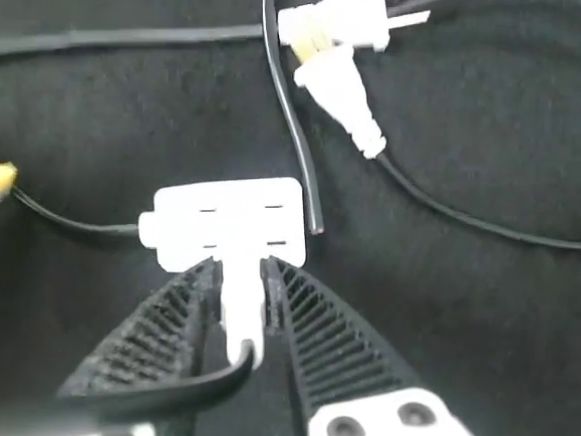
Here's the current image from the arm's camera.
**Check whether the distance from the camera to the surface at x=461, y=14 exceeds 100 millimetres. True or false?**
True.

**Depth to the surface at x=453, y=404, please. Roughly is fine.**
165 millimetres.

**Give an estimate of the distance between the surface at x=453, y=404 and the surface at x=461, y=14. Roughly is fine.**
141 millimetres.

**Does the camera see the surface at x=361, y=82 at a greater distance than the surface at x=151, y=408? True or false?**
True.

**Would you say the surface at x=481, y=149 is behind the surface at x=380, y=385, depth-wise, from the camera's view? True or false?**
True.

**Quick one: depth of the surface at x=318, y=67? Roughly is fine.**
155 millimetres.

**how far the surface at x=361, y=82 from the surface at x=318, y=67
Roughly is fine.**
22 millimetres.

